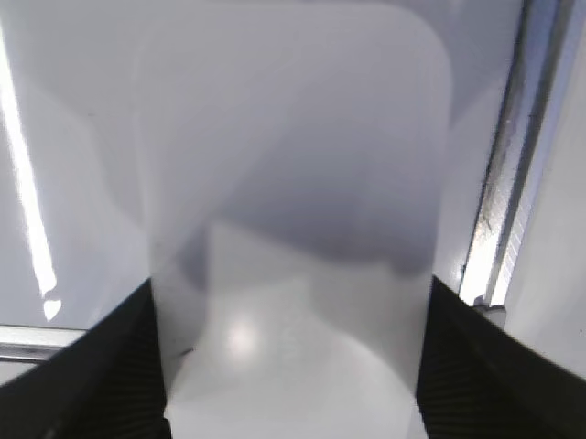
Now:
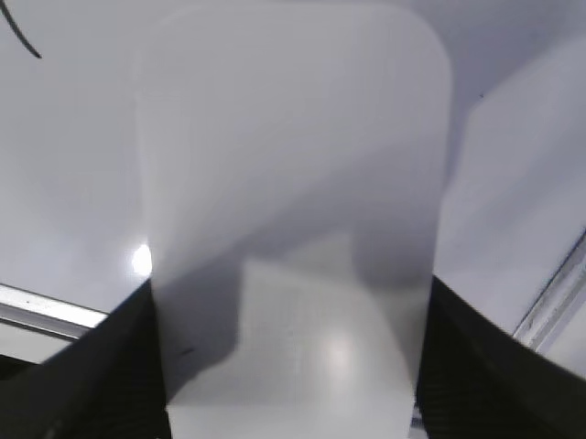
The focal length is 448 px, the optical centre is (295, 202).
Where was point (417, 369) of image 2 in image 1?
on the gripper
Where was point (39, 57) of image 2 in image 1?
out of view
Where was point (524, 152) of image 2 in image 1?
[386, 19]
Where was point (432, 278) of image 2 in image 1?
on the gripper
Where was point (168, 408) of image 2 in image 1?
moved
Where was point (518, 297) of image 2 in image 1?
[460, 199]
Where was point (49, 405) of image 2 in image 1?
on the gripper
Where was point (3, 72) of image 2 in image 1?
out of view
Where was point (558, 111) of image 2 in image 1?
out of view
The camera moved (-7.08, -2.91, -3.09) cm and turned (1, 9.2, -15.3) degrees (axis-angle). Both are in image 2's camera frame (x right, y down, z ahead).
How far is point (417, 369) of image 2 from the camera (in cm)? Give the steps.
In image 1: it moves with the camera, so can't triangulate
Depth ≈ 10.5 cm
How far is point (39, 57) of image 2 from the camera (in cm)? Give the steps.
In image 1: out of view, so can't triangulate
Depth ≈ 16.4 cm
